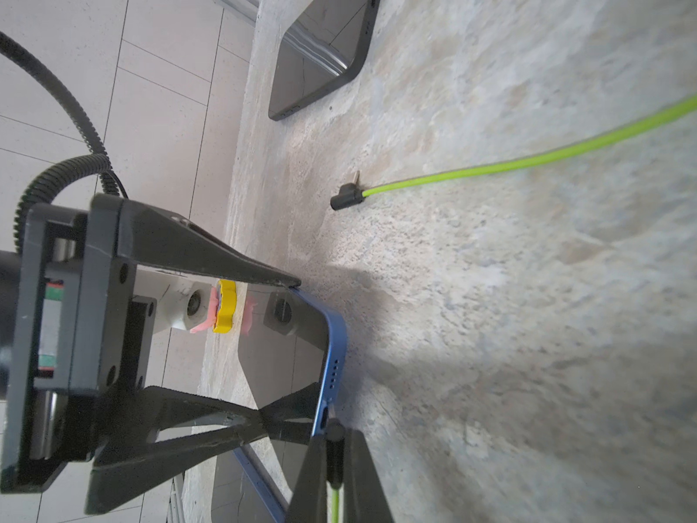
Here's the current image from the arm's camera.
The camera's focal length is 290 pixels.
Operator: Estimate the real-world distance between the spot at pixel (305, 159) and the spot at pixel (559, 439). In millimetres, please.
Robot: approx. 207 millimetres
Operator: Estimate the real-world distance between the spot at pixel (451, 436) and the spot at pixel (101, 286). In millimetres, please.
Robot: approx. 134 millimetres
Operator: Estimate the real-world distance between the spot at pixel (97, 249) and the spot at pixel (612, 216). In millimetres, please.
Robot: approx. 157 millimetres
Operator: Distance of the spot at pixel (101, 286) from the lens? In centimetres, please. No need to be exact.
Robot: approx. 11 centimetres
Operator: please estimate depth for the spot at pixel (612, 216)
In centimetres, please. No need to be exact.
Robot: approx. 7 centimetres
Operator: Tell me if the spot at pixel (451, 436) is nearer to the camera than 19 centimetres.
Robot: yes
